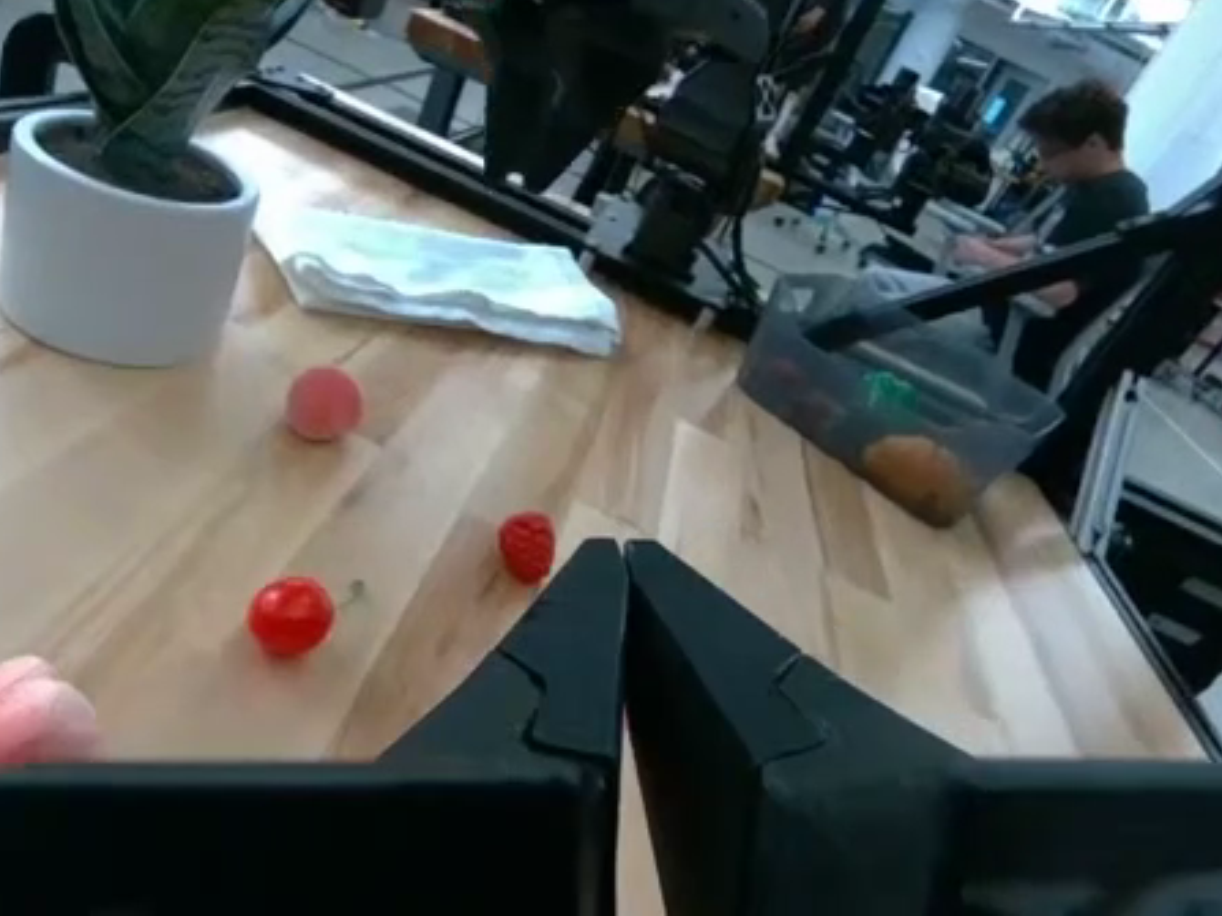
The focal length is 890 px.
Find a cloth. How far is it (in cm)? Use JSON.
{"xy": [375, 269], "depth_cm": 52.0}
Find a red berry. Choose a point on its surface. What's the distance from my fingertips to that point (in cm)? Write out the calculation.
Where the fingertips would meet: pixel (637, 586), depth: about 11.0 cm
Red berry: pixel (291, 613), depth: about 26.9 cm
Ahead = object depth - fingertip depth = 26.9 - 11.0 = 15.9 cm
Right of the fingertips: about -9.1 cm
Down from the fingertips: about 3.6 cm
Total distance = sqrt(ahead^2 + right^2 + down^2) = sqrt(15.9^2 + (-9.1)^2 + 3.6^2) = 18.7 cm
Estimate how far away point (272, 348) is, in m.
0.43
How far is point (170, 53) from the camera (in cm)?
32.3
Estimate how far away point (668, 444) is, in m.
0.52
